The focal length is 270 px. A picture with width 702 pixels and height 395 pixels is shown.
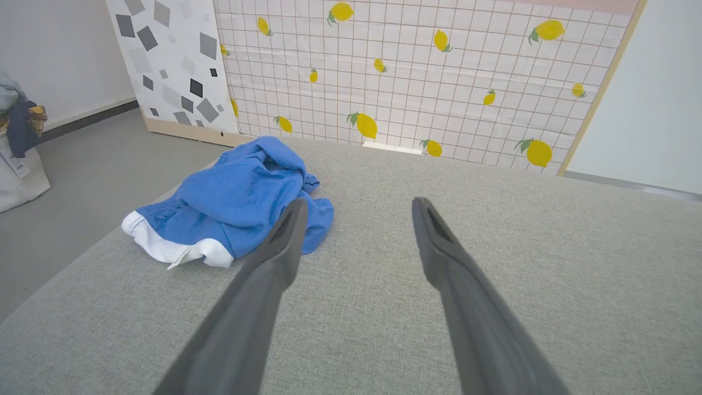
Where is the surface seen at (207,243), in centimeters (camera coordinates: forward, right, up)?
(23.0, -12.3, -5.0)

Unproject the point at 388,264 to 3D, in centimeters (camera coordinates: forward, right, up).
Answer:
(25.6, 3.8, -7.4)

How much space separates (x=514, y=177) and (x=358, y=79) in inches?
25.14

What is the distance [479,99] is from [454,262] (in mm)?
893

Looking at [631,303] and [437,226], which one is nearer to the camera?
[437,226]

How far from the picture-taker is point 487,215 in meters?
0.32

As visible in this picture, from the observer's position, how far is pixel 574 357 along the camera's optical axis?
0.19 metres

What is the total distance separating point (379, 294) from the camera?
231 mm

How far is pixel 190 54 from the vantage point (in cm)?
101.3

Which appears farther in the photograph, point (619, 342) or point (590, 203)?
point (590, 203)

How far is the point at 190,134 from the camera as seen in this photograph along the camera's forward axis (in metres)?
1.25

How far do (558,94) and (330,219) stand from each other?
2.786 feet

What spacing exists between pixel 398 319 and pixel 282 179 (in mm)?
175

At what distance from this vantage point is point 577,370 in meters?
0.18

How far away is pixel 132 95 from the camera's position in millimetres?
1568

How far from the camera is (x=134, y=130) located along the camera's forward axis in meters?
1.38

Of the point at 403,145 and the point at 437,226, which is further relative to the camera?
the point at 403,145
